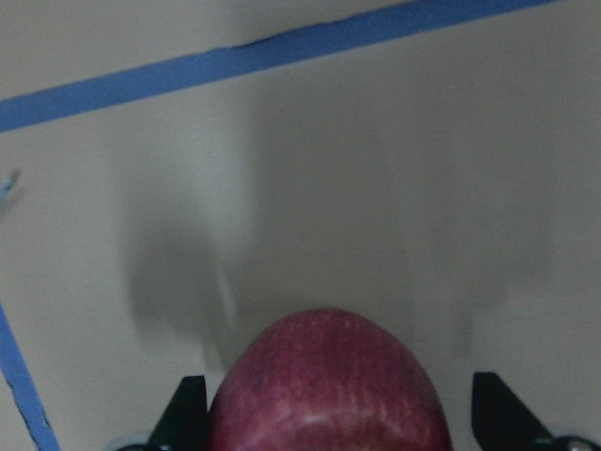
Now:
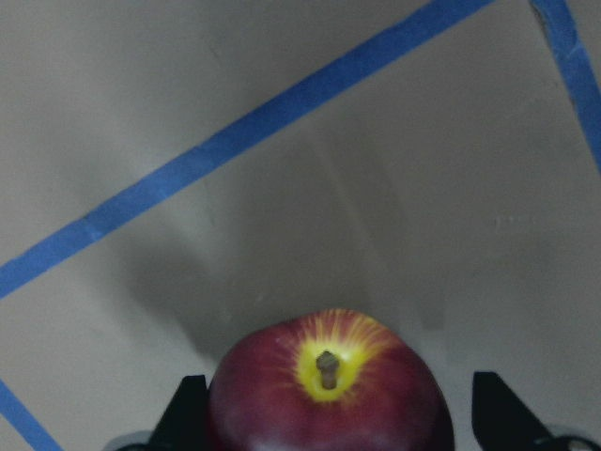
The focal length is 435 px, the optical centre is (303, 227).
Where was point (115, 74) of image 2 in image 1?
out of view
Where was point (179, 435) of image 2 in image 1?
on the gripper
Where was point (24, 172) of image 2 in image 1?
out of view
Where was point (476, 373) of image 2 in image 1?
on the gripper
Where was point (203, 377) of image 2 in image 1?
on the gripper
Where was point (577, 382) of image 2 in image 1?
out of view
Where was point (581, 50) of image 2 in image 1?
out of view
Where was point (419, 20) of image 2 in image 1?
out of view
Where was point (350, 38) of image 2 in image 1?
out of view
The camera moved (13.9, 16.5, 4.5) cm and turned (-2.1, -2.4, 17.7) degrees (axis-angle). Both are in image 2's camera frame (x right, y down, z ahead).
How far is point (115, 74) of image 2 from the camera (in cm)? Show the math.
Same point in image 1: out of view, so can't triangulate
Depth by eye: about 13.7 cm
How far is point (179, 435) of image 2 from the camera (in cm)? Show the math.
Same point in image 1: it moves with the camera, so can't triangulate
Depth by eye: about 11.5 cm
